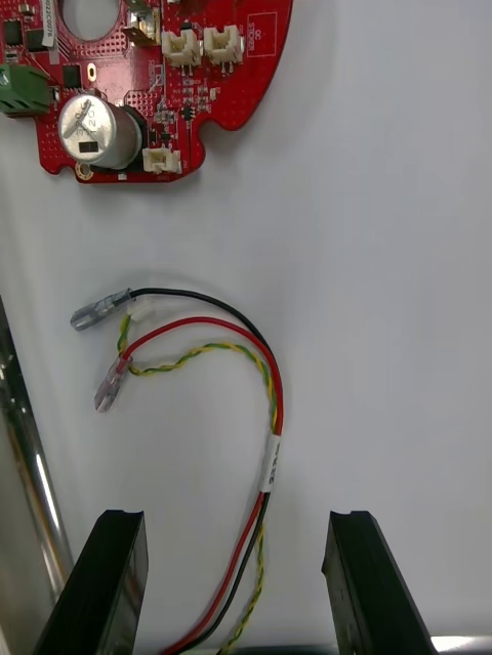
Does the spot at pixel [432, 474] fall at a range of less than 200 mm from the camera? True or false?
true

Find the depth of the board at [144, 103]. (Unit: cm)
10.9 cm

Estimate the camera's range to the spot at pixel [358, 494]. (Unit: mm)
150 mm

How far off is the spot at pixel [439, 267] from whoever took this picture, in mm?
127 mm

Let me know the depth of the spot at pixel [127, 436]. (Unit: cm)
14.7 cm

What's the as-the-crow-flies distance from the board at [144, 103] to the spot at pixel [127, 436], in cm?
10.8 cm

